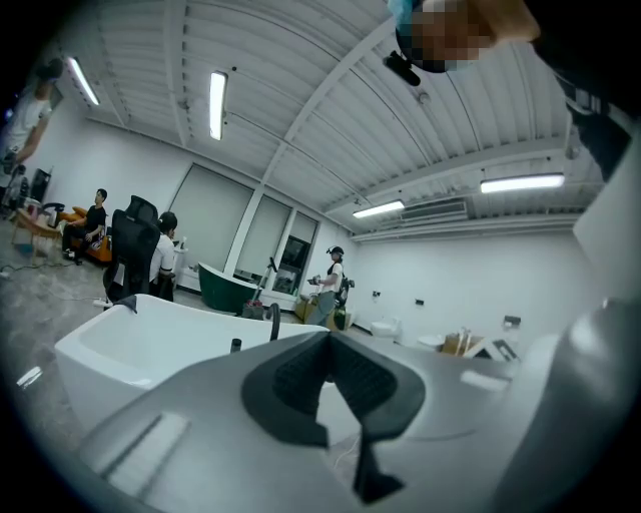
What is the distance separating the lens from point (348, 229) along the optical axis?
14.567ft

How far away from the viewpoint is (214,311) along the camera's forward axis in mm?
2075

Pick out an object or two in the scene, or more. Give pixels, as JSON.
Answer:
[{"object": "tub", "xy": [150, 341]}]

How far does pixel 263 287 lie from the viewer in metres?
3.182

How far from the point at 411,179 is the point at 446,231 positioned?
1530mm

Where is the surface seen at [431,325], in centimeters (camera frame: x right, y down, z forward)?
(201.3, 129.3, 233.3)

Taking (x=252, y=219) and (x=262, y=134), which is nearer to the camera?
(x=262, y=134)

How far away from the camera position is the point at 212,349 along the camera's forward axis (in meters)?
0.479

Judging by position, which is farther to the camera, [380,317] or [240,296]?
[380,317]

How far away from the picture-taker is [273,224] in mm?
3341

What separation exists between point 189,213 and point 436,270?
16.399 ft

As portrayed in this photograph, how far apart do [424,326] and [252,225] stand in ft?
13.298

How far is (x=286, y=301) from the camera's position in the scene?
342.4 cm

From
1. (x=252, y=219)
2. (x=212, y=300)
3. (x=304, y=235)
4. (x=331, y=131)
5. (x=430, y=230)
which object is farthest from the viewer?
(x=304, y=235)

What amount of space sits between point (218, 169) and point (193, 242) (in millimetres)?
1585

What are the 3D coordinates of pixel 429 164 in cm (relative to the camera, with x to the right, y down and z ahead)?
(145.7, -126.6, 164.5)

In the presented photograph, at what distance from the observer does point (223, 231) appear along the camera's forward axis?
9.051 ft

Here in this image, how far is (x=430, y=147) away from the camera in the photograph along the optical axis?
4.593 ft
